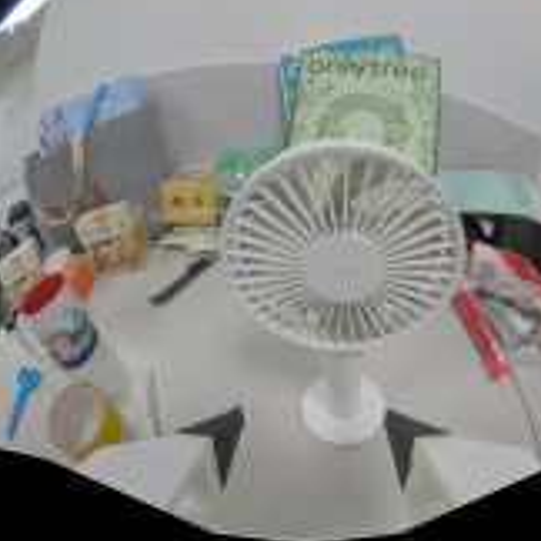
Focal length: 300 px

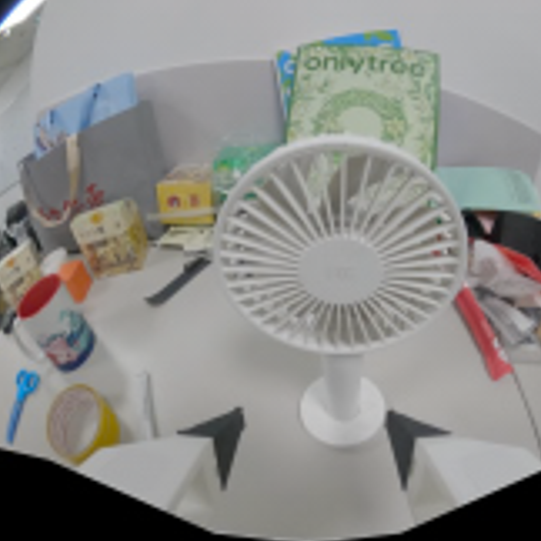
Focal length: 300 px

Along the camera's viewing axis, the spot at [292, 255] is 12 cm out.
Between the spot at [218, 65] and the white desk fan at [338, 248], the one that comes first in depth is the white desk fan at [338, 248].
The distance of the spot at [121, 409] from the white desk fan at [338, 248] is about 27 cm.
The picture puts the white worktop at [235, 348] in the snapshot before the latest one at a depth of 30 cm.
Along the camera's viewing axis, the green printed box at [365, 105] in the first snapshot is 33 cm out.
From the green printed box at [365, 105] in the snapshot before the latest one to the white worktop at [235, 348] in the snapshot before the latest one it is 35 cm.
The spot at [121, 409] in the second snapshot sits 24 cm from the camera.
